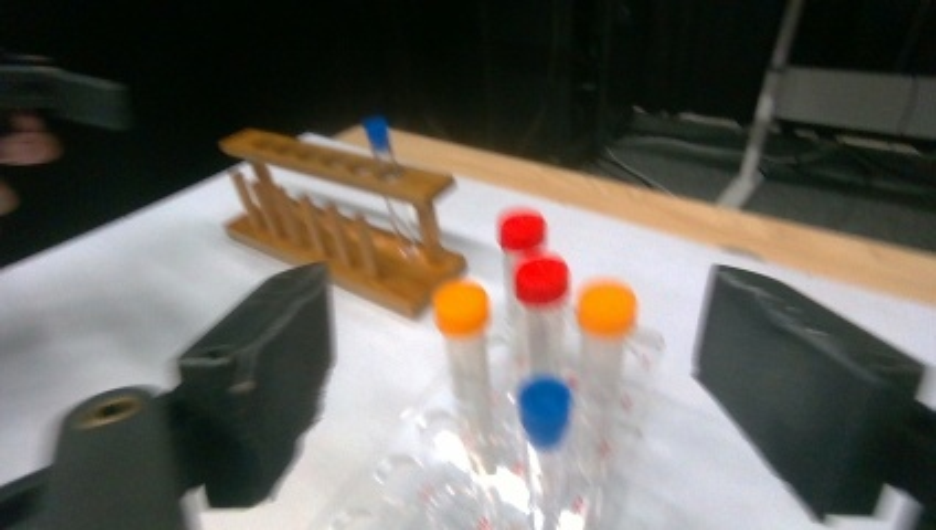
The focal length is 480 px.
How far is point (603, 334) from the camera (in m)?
0.169
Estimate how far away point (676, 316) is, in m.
0.327
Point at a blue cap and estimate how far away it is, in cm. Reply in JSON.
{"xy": [544, 407], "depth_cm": 14.3}
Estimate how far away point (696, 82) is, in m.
1.978
